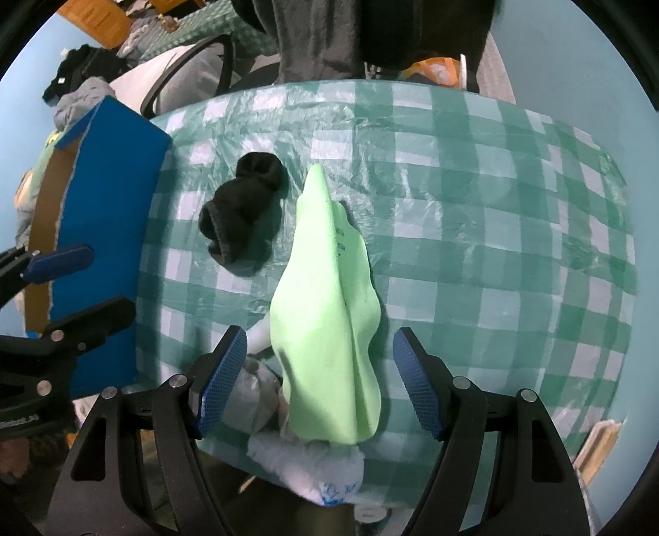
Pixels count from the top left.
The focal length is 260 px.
(1) Which is the narrower of the two in the real world, the rolled black sock or the light green cloth at column 330, row 330?
A. the light green cloth
B. the rolled black sock
Solution: B
(2) Seen in the photo, is the blue cardboard box at column 107, row 231 positioned left or right of the light green cloth at column 330, row 330?
A. right
B. left
Solution: B
(3) With respect to the rolled black sock, is the blue cardboard box at column 107, row 231 on the right or the left as seen in the photo?
A. right
B. left
Solution: B
